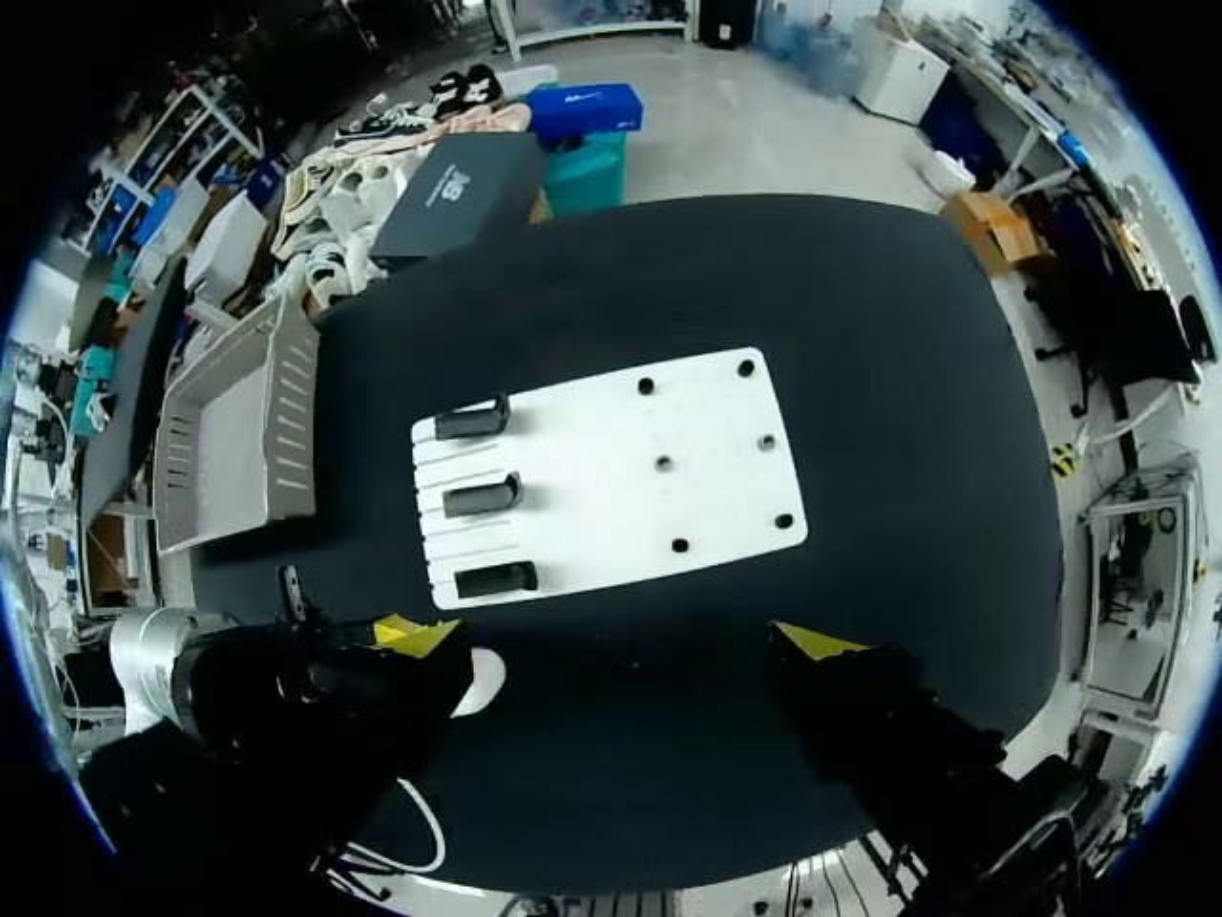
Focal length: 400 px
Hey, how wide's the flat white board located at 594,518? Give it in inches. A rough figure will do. 6 inches.
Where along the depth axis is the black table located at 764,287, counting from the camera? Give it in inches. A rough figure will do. 12 inches.
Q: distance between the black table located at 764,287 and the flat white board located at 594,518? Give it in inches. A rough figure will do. 10 inches.
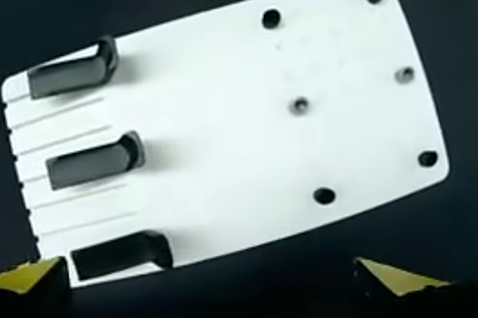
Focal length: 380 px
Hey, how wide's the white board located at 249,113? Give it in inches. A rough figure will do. 6 inches.
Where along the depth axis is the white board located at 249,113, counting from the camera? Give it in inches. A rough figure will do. 10 inches.
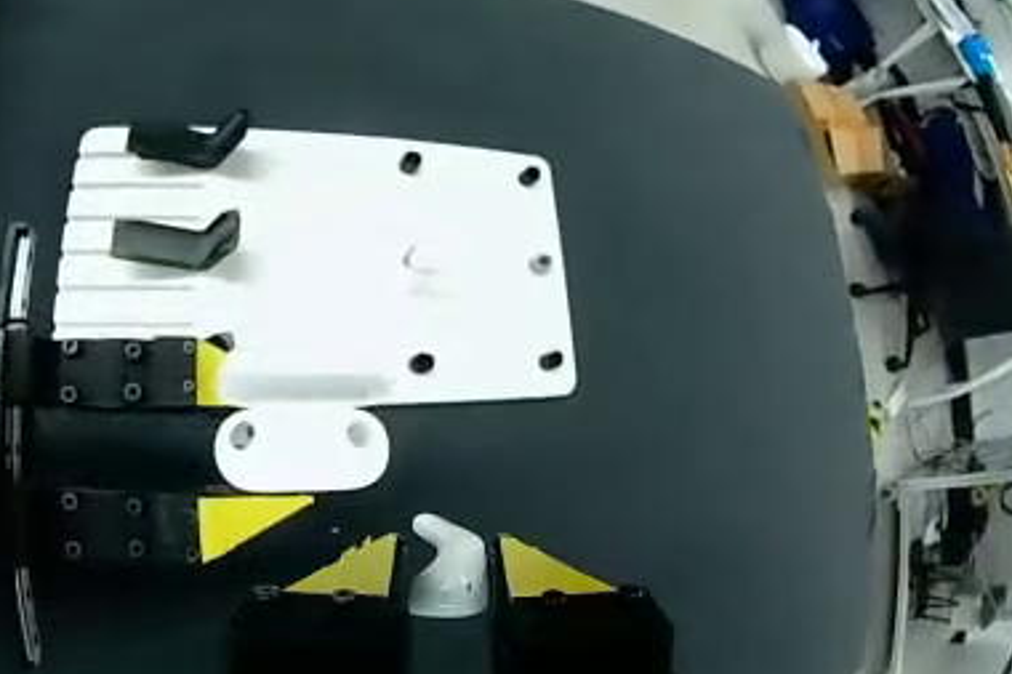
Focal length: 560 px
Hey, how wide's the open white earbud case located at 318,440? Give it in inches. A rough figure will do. 1 inch.
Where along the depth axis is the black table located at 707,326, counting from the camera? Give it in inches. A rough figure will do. 16 inches.
